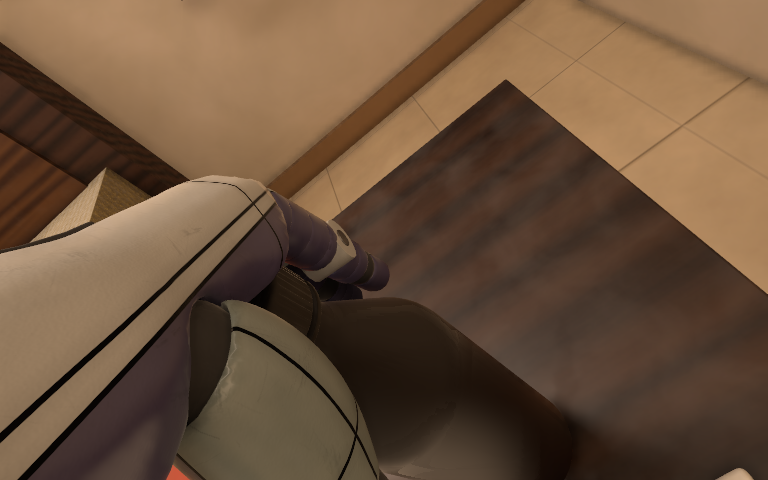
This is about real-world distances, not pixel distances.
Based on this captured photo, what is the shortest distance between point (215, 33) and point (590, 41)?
3.507 ft

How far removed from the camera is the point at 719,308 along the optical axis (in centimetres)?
26.3

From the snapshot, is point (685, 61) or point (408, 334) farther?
point (685, 61)

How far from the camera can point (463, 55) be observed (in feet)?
5.547

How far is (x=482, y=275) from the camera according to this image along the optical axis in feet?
1.207

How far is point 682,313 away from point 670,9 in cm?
108.7

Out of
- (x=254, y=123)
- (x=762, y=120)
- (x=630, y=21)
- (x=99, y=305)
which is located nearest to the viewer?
(x=99, y=305)

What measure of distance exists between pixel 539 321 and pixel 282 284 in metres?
0.237

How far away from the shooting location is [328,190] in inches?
68.52

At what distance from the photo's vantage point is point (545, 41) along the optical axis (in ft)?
4.809

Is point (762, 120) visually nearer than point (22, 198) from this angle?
Yes

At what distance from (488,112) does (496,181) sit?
0.294 feet

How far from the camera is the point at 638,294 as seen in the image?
0.292m

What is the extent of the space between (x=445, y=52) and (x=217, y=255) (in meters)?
1.730

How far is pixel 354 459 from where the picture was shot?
88mm

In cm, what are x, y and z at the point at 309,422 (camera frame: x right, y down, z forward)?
(-1.2, 3.0, 8.2)

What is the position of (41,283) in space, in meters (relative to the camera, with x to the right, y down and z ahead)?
(-0.042, 0.005, 0.061)

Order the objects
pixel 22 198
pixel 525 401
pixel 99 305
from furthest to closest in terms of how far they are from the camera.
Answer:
pixel 22 198
pixel 525 401
pixel 99 305

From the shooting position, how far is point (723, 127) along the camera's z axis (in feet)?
3.226

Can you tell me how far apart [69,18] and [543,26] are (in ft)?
4.429

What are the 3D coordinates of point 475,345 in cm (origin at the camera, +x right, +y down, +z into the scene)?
(3.6, 4.1, 19.6)

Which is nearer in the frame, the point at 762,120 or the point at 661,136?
the point at 762,120

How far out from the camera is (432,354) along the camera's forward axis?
159 millimetres
